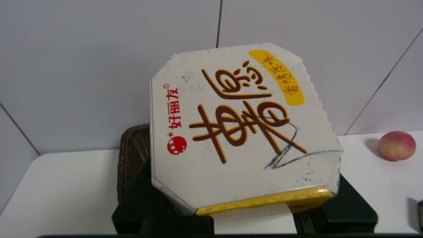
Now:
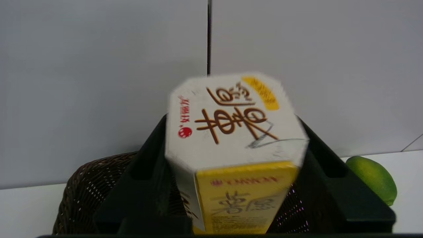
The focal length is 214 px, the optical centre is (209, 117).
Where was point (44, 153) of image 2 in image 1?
[98, 125]
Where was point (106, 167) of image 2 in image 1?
[144, 132]
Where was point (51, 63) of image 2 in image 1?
[124, 61]
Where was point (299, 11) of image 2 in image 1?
[267, 37]
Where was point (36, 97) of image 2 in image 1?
[108, 82]
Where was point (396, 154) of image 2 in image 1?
[343, 138]
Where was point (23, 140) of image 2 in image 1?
[87, 114]
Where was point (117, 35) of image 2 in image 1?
[165, 46]
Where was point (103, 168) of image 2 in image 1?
[142, 133]
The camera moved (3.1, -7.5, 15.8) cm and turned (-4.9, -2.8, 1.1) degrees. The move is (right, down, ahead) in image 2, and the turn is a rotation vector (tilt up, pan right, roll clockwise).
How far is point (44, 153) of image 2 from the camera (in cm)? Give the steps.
Same point in image 1: (98, 125)
Lens distortion: small
With the camera's turn undone = (98, 125) rotated by (4.9, 2.8, -1.1) degrees = (111, 109)
Disparity in x = 111 - 44 = 67 px
Pixels from centre = 111 - 209 = -98 px
Depth = (focal length * move right - pixels from centre * move ahead) / disparity = (214 * 3.1 - (-98) * 15.8) / 67 = (663.4 - (-1548.4)) / 67 = 2211.8 / 67 = 33.0 cm
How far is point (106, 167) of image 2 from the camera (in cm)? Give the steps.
Same point in image 1: (144, 132)
Lens distortion: small
With the camera's turn undone = (144, 132) rotated by (4.9, 2.8, -1.1) degrees = (156, 115)
Disparity in y = 115 - 167 = -52 px
Pixels from centre = 115 - 117 = -2 px
Depth = (focal length * move down - pixels from centre * move ahead) / disparity = (214 * (-7.5) - (-2) * 15.8) / (-52) = (-1605 - (-31.6)) / (-52) = -1573.4 / (-52) = 30.3 cm
